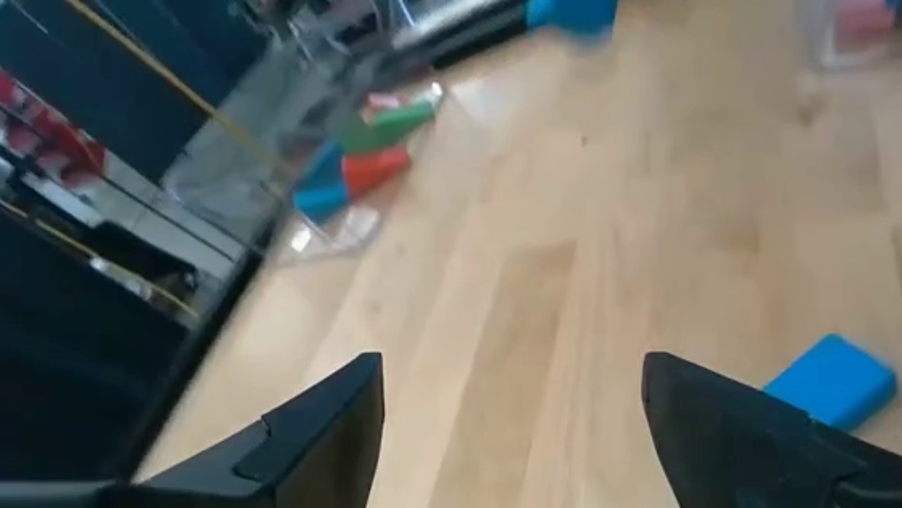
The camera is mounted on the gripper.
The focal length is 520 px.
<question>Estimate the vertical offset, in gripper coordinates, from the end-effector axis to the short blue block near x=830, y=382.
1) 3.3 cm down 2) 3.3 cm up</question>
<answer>1)</answer>
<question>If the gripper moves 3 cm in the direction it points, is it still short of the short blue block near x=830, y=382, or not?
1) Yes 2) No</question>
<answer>1)</answer>
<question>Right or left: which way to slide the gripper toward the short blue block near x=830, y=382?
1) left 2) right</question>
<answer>2)</answer>
